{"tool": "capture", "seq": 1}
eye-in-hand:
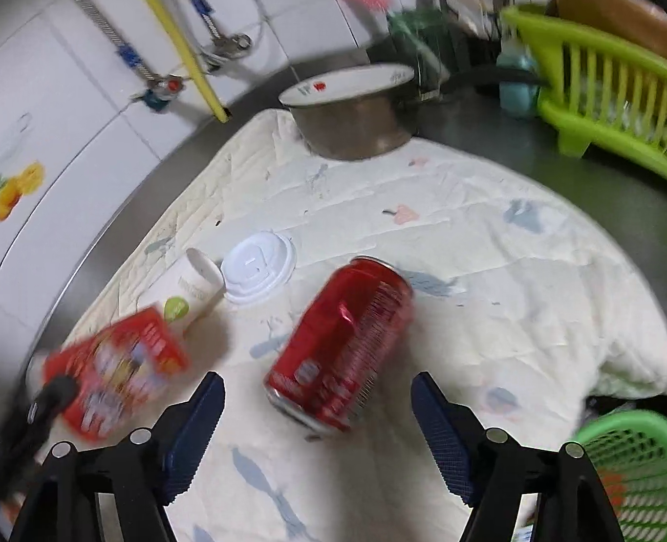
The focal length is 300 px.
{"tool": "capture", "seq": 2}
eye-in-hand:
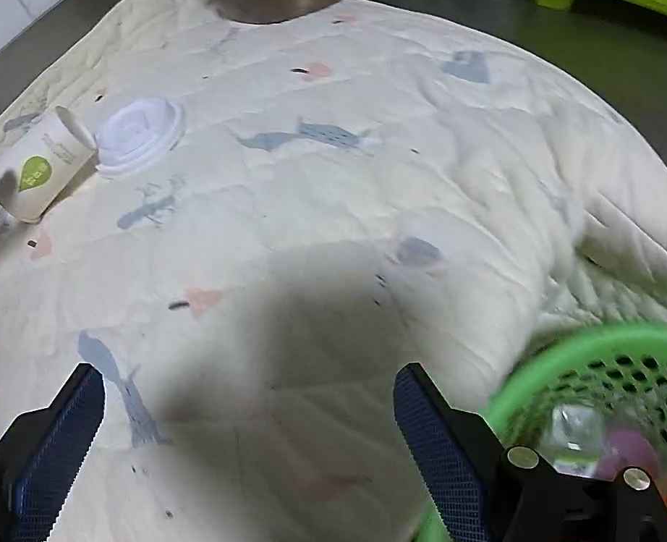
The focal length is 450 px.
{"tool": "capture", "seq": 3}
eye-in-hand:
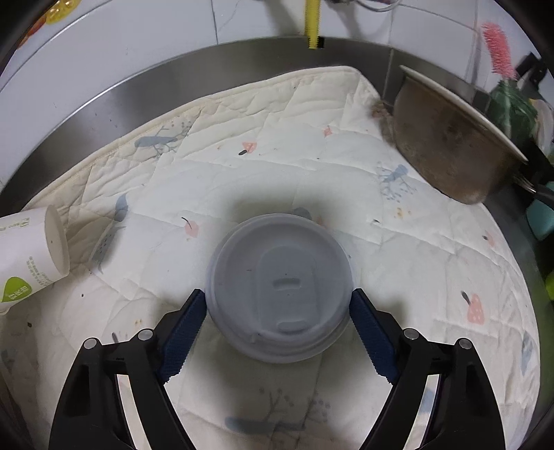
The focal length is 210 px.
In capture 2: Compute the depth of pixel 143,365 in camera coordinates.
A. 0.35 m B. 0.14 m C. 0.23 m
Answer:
C. 0.23 m
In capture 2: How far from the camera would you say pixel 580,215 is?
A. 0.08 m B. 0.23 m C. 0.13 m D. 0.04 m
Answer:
B. 0.23 m
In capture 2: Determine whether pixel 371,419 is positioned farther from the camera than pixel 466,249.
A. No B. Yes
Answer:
A. No
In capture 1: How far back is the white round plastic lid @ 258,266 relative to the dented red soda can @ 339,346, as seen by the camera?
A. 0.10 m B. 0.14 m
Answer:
B. 0.14 m
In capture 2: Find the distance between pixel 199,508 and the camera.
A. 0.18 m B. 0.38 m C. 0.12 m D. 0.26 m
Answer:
A. 0.18 m
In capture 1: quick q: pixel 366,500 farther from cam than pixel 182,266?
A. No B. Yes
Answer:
A. No
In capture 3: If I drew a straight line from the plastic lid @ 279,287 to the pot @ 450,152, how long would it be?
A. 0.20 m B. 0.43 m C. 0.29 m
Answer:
A. 0.20 m
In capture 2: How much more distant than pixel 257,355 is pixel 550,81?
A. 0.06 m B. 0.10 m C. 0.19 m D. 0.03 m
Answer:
A. 0.06 m
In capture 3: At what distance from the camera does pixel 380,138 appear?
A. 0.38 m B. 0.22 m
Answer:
B. 0.22 m
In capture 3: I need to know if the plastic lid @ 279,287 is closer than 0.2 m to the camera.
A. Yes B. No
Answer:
A. Yes
